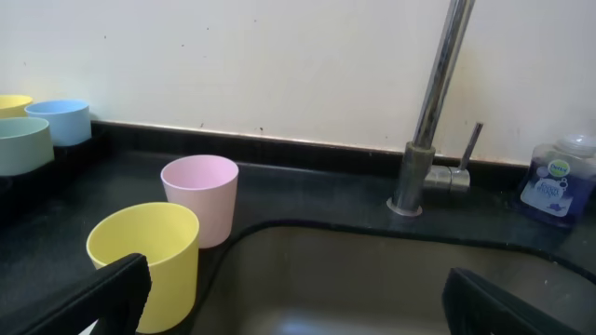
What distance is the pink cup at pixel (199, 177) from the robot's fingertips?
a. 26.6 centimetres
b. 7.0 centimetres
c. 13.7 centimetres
a
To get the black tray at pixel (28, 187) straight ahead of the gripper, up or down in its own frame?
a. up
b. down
b
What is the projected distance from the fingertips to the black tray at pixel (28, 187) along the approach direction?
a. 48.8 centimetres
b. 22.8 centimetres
b
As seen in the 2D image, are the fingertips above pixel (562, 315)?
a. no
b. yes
b
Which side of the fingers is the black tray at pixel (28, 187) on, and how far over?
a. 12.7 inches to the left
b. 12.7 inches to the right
a
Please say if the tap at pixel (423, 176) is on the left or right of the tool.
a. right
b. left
a
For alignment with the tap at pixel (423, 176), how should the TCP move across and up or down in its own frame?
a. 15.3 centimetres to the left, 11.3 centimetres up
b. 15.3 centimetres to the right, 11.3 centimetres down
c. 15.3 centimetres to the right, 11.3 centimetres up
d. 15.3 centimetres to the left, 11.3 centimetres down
b
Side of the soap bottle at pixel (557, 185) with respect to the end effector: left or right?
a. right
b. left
a
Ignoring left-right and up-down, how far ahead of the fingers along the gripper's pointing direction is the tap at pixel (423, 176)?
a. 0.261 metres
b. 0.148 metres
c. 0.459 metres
a
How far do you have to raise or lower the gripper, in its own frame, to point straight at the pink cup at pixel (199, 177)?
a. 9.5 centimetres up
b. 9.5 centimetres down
b
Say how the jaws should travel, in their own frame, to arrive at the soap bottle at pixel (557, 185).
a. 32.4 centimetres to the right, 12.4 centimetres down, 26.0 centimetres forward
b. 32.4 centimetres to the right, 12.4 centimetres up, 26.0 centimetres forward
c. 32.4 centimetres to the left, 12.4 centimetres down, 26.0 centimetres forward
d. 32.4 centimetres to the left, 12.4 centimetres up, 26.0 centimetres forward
a
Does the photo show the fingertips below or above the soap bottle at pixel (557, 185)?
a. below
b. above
a
